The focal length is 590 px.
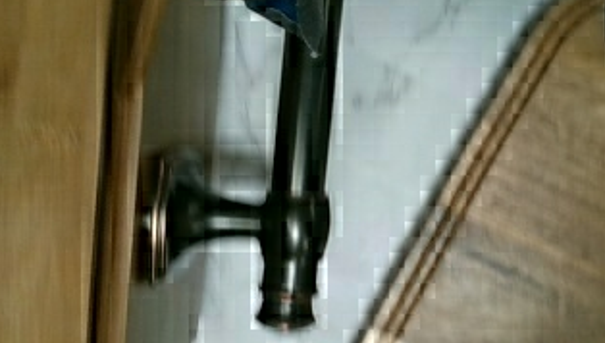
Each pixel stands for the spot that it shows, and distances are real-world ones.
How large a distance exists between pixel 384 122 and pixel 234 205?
0.104 meters

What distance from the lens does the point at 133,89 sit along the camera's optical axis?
0.655 ft

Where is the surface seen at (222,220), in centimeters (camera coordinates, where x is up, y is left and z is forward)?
(-1.9, 3.0, 22.9)

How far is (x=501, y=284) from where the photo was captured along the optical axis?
286mm

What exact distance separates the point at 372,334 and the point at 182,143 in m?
0.133

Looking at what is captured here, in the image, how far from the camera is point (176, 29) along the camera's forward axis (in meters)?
0.228

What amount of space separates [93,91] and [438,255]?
7.02 inches

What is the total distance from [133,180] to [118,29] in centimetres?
4.9

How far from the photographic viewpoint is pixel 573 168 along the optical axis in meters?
0.278

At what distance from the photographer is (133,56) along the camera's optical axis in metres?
0.201

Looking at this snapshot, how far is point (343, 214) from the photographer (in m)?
0.306

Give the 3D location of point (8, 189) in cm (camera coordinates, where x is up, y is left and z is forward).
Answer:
(-0.6, 9.0, 19.1)

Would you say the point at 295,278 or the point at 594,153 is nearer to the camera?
the point at 295,278

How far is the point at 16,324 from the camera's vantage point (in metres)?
0.194

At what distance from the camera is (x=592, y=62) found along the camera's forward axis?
0.274 m

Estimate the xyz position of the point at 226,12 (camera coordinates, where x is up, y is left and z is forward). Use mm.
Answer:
(80, 38, 301)

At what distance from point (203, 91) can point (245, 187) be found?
6.0 cm

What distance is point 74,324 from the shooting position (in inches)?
7.61

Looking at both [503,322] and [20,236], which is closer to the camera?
[20,236]

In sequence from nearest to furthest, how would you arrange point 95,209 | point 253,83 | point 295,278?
point 95,209
point 295,278
point 253,83

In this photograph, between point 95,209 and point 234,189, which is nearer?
point 95,209

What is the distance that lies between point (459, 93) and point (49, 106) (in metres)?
0.189

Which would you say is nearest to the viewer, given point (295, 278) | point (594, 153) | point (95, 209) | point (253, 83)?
point (95, 209)
